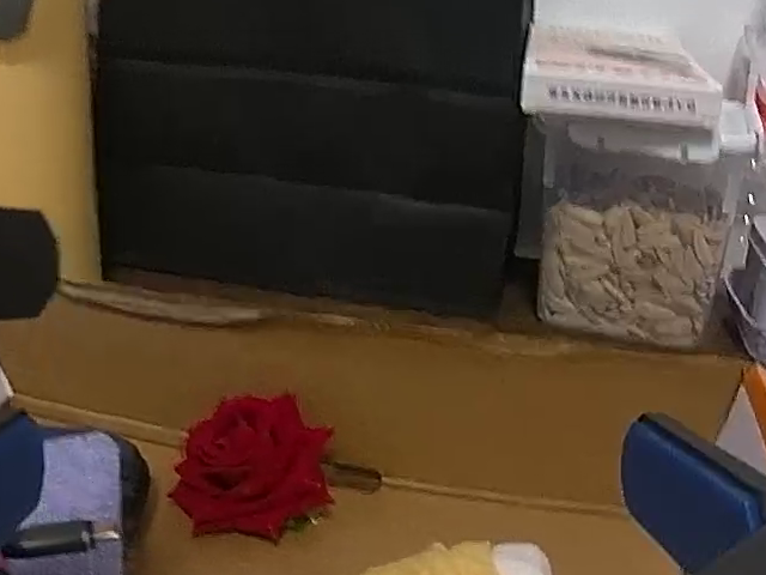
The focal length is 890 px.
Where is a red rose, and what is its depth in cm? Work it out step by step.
Position in the image: (254, 465)
Edge pixels: (175, 468), (326, 468)
Span in the image = 326 - 175 = 151 px
Real span ≈ 5.4 cm
Distance from the camera = focal length × real span / span in the image = 890 × 5.4 / 151 = 31.8 cm
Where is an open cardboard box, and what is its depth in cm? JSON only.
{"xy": [455, 399], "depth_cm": 32.0}
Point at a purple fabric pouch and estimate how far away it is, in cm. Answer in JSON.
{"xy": [78, 483], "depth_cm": 26.6}
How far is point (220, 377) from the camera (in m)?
0.343
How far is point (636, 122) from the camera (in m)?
0.412
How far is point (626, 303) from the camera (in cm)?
45.8
